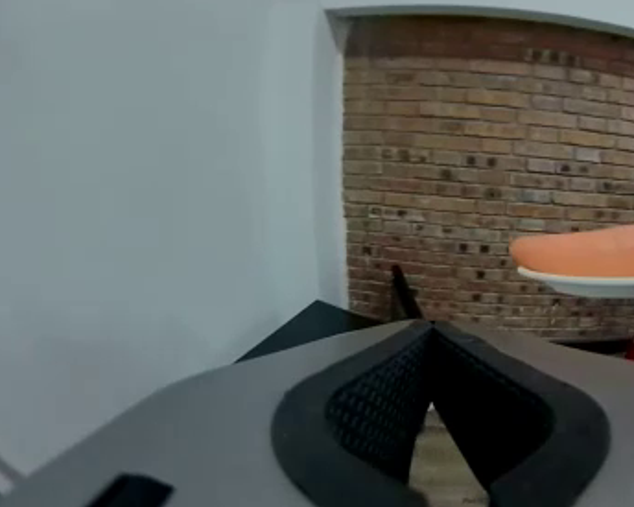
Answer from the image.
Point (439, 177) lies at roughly 90 centimetres from the camera.
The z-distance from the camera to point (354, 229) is 114 centimetres.
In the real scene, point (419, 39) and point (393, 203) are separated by 62 centimetres, point to point.
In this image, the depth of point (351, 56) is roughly 86 centimetres.
